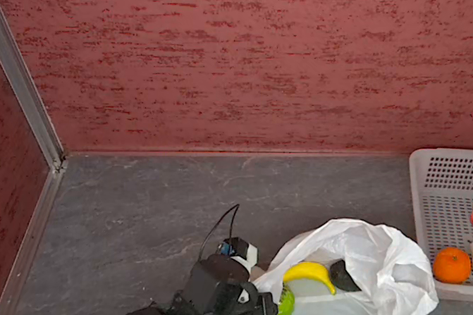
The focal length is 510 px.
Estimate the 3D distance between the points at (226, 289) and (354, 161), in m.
0.720
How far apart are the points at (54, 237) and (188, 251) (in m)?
0.288
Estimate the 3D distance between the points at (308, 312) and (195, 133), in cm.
52.1
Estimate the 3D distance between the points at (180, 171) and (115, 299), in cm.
35.6
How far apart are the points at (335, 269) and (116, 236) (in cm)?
46.8
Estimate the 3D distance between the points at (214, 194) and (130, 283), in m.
0.283
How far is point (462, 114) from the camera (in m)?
1.185
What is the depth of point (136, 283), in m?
1.011
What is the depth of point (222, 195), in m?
1.164
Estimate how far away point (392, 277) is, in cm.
84.9
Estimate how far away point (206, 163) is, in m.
1.229
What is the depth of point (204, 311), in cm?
59.5
